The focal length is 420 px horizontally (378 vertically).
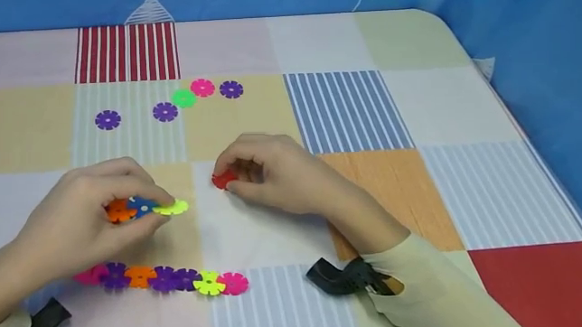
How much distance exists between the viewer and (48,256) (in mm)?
293

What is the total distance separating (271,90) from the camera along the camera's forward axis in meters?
0.59

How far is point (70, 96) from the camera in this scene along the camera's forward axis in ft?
1.65

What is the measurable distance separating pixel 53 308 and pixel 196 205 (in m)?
0.18

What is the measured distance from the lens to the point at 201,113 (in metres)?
0.55

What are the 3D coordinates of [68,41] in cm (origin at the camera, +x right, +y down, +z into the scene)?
(-31.5, -19.3, 54.2)

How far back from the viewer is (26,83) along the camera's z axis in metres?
0.49

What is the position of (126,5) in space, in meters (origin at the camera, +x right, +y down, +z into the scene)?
(-0.227, -0.248, 0.544)

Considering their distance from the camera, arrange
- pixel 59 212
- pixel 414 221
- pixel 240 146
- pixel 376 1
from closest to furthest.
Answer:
1. pixel 59 212
2. pixel 240 146
3. pixel 414 221
4. pixel 376 1

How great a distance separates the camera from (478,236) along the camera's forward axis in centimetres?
55.8

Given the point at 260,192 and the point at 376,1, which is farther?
the point at 376,1

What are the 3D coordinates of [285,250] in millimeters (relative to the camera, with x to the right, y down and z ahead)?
(-8, 104, 489)

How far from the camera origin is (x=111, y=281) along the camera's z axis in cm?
40.4

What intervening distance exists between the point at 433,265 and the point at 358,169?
16.5 cm

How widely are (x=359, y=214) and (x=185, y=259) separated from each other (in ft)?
0.60

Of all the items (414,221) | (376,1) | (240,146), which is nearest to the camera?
(240,146)

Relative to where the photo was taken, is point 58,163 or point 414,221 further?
point 414,221

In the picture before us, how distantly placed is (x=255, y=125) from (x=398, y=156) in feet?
0.60

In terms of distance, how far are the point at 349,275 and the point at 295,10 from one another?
0.44m

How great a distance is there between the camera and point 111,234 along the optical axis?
0.32 m

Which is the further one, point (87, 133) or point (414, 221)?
point (414, 221)

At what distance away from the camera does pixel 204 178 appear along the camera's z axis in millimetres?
501

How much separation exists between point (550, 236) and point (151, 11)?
58.2 centimetres
